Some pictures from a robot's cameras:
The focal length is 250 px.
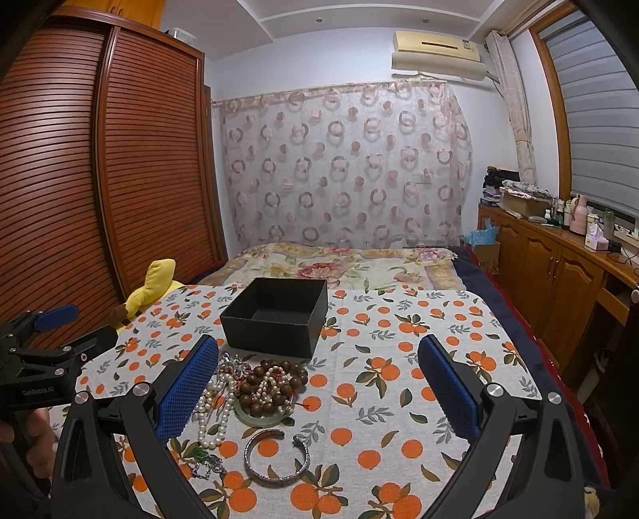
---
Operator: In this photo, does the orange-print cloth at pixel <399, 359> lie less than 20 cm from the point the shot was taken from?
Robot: No
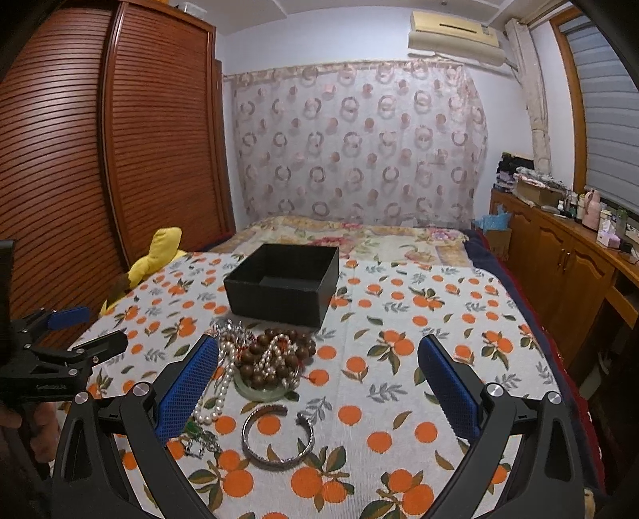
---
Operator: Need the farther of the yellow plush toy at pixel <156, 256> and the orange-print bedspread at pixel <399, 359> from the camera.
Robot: It's the yellow plush toy.
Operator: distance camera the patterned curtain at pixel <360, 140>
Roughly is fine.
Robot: The camera is 187 cm from the patterned curtain at pixel <360, 140>.
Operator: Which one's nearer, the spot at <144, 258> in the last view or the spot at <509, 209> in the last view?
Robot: Should be the spot at <144, 258> in the last view.
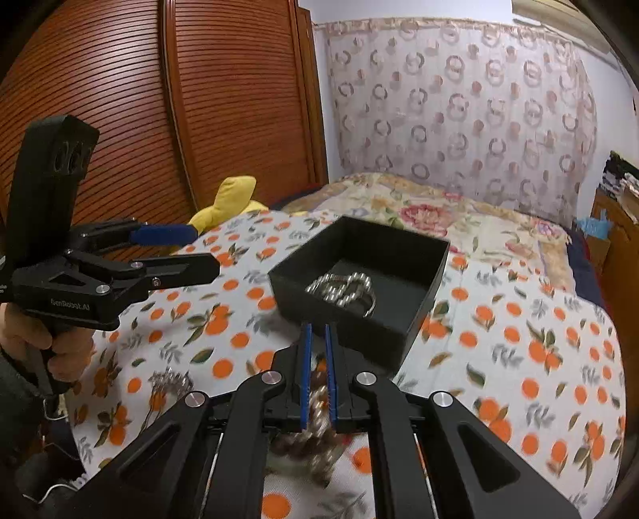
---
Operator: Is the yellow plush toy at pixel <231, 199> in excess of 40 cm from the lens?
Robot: Yes
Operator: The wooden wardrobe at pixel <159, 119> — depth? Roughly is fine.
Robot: 60 cm.
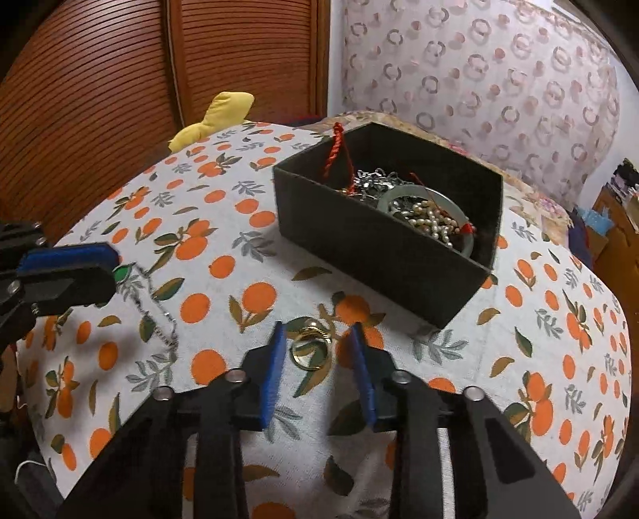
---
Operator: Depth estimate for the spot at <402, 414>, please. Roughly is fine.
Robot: About 6 cm.
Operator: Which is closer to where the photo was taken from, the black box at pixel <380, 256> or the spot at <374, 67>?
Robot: The closer one is the black box at pixel <380, 256>.
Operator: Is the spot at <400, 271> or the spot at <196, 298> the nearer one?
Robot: The nearer one is the spot at <400, 271>.
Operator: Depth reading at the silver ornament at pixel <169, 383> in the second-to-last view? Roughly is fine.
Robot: The depth is 18 cm.
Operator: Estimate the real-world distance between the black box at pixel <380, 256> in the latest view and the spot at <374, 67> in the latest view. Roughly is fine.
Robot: Around 214 cm.
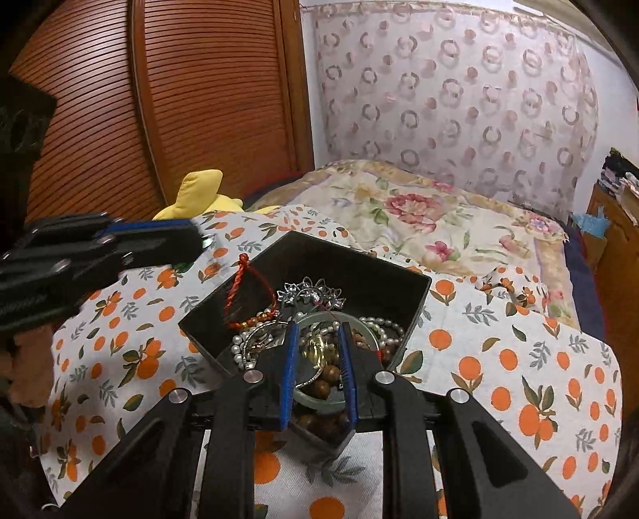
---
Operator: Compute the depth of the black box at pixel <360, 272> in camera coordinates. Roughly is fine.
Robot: Maybe 19 cm.
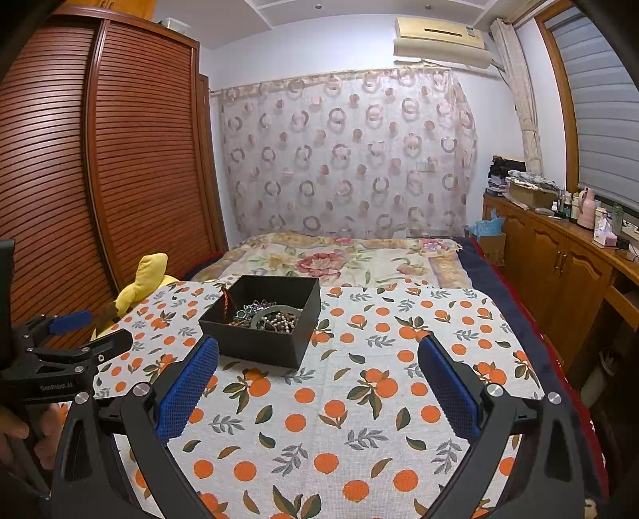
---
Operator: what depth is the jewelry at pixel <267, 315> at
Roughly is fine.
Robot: 34 cm or so.
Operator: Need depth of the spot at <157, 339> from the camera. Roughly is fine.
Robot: 33 cm.
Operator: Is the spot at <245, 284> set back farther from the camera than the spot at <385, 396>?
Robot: Yes
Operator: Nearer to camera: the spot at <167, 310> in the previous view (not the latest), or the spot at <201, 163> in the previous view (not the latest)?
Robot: Closer: the spot at <167, 310> in the previous view (not the latest)
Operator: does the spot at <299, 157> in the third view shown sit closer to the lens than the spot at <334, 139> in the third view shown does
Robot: Yes
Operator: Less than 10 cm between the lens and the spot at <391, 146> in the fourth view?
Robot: No
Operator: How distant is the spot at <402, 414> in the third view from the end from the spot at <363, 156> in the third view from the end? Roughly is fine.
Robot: About 21 cm.
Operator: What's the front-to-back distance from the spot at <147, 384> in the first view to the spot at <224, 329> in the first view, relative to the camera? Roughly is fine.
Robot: Approximately 26 cm.
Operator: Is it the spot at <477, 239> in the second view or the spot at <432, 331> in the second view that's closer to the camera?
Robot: The spot at <432, 331> in the second view, by the look of it.
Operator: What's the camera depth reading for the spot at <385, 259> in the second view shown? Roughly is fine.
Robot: Around 110 cm.
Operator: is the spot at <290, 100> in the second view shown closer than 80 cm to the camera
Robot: No
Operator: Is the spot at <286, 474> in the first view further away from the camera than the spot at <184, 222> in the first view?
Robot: No
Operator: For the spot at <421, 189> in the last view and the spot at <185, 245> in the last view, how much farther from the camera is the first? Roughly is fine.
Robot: Close to 76 cm.
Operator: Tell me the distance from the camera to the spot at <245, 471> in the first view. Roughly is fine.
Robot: The spot at <245, 471> in the first view sits about 16 cm away.
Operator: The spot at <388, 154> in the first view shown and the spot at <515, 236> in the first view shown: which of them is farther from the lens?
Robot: The spot at <388, 154> in the first view shown is farther.
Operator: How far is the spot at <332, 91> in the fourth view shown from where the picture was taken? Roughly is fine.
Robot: The depth is 173 cm.
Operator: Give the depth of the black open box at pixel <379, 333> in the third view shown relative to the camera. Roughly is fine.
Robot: Approximately 16 cm.
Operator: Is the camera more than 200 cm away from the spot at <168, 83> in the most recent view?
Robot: No
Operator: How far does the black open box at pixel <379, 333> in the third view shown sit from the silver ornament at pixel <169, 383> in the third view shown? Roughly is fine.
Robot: Best guess: 19 cm.
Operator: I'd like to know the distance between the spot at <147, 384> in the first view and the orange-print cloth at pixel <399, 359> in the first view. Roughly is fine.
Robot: I get 29 cm.
